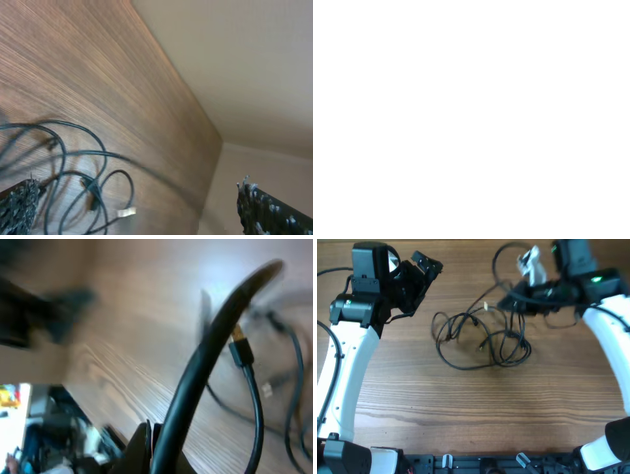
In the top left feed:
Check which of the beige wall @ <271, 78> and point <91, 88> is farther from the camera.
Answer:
The beige wall @ <271, 78>
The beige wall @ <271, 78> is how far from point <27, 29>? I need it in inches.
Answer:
20.4 in
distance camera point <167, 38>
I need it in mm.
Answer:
519 mm
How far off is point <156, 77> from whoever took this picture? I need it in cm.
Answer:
55.4 cm
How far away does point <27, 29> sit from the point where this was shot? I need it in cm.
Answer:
29.1 cm
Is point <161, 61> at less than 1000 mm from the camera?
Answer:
Yes
